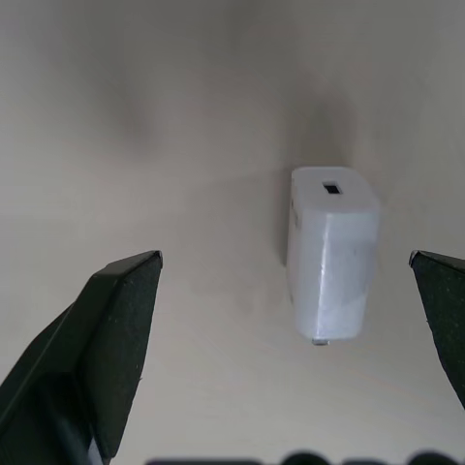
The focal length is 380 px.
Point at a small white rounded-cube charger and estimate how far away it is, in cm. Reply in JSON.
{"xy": [332, 253], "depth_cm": 11.1}
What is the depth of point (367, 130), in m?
0.13
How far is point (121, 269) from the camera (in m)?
0.08
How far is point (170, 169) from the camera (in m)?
0.13
